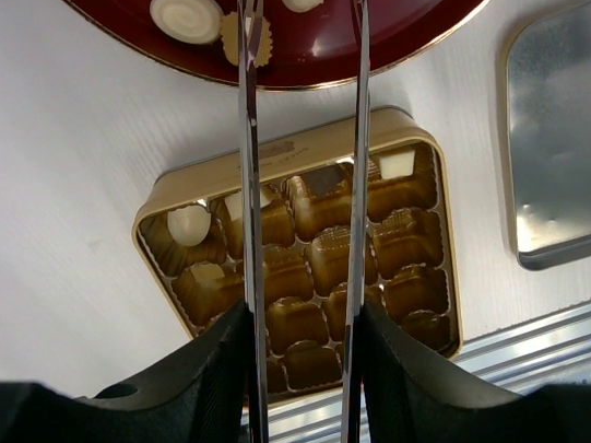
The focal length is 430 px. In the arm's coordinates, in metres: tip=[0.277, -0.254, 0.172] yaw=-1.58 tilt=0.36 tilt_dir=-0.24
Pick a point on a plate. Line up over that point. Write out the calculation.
Plate: pixel (316, 55)
Where the gripper would land: (288, 180)
Error right in the picture: about 0.019 m
Error up in the picture: about 0.065 m
Picture right, in the arm's axes = (cos(yaw), sin(yaw)) = (cos(-1.58), sin(-1.58)) = (-0.009, -1.000)
Picture up, in the arm's axes = (-sin(yaw), cos(yaw)) = (1.000, -0.009)
Move = error right * picture right + error up * picture up = 0.019 * (-0.009, -1.000) + 0.065 * (1.000, -0.009) = (0.065, -0.020) m
Target = tip + move = (0.277, -0.254) + (0.065, -0.020) = (0.342, -0.274) m
Distance to move = sqrt(0.065^2 + (-0.020)^2) = 0.068 m
Lined up to begin with (within 0.02 m)? 0.068 >= 0.02, so no
